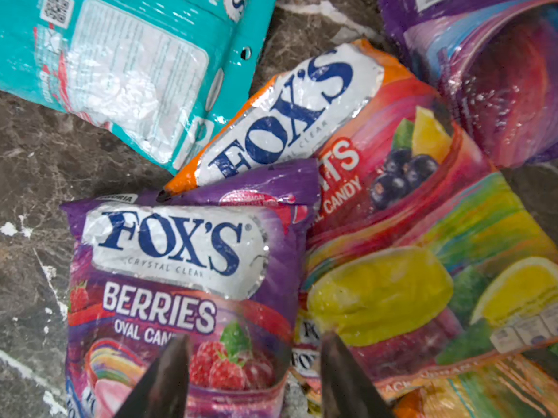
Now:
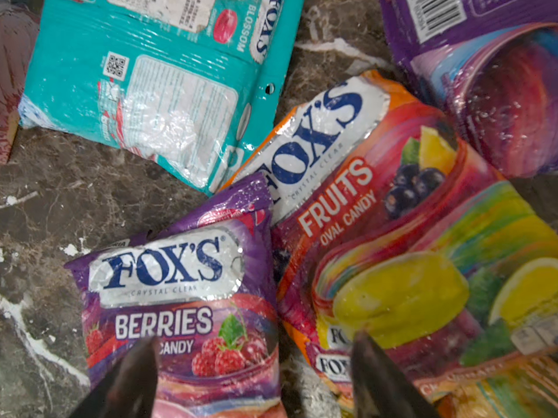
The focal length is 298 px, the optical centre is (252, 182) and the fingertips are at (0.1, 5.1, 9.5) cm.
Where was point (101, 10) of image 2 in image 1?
out of view
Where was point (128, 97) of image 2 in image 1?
[73, 51]
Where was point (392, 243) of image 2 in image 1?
[376, 236]
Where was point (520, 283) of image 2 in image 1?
[506, 282]
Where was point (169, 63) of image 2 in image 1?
[125, 11]
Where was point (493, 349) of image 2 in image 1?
[471, 349]
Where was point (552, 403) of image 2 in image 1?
[516, 394]
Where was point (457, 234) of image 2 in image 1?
[446, 229]
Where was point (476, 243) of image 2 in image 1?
[466, 239]
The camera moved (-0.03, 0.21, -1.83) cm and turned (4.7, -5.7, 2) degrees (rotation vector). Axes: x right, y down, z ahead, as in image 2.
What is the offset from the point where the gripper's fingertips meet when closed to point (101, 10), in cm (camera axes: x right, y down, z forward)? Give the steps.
Match in image 1: out of view, so can't triangulate
Depth by eye ~ 16.3 cm
Right of the camera ~ -8.3 cm
Down from the camera ~ -8.8 cm
From the fingertips = (right, down, depth) - fingertips = (-8.3, -8.8, 16.3) - (0.1, 5.1, 9.5) = (-8.4, -13.9, 6.8) cm
Is that point where the fingertips would close? no
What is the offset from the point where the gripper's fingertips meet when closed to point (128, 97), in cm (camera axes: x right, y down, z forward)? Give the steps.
Match in image 1: (73, 51)
Lens distortion: small
Without the rotation = (73, 51) rotated by (-4.7, 5.7, -2) degrees = (112, 90)
Disparity in x = 112 - 128 = -16 px
Pixels from centre = 112 - 252 = -140 px
Depth = (focal length * move right - pixels from centre * move ahead) / disparity = (298 * (-0.03) - (-140) * (-1.83)) / (-16) = (-8.94 - 256.2) / (-16) = -265.14 / (-16) = 16.6 cm
Right of the camera ~ -6.9 cm
Down from the camera ~ -4.4 cm
From the fingertips = (right, down, depth) - fingertips = (-6.9, -4.4, 16.6) - (0.1, 5.1, 9.5) = (-7.0, -9.5, 7.1) cm
Is that point where the fingertips would close? no
